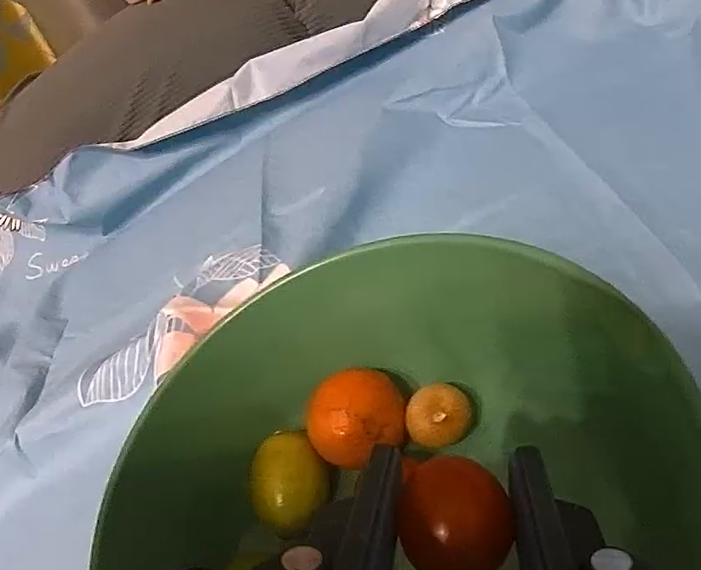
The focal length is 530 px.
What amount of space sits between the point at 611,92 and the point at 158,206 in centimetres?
44.4

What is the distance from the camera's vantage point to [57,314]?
47.0 centimetres

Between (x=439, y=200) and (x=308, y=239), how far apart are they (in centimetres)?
8.8

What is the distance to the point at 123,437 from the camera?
0.310m

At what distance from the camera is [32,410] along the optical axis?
34.4cm

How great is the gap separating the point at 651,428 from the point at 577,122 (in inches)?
10.30

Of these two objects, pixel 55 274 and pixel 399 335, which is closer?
pixel 399 335

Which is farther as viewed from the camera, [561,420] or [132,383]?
[132,383]

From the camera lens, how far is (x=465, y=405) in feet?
0.657

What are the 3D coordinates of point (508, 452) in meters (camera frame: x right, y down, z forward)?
(0.060, 0.065, 0.189)

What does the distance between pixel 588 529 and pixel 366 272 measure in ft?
0.430

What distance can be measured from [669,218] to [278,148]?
337 mm

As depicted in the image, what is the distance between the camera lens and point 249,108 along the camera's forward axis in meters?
0.518

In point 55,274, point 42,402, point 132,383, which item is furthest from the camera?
point 55,274

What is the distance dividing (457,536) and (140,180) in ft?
1.752

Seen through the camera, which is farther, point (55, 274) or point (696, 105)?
point (55, 274)

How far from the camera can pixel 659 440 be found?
0.121 m

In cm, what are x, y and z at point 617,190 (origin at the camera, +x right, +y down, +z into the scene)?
(14.8, -5.7, 26.5)

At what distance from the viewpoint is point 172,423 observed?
0.661 ft

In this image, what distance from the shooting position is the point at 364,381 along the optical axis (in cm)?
20.7

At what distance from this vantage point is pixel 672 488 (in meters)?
0.113

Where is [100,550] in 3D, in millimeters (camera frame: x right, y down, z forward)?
(-98, 93, 161)

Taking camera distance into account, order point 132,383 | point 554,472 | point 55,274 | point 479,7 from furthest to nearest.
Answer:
point 55,274 → point 479,7 → point 132,383 → point 554,472
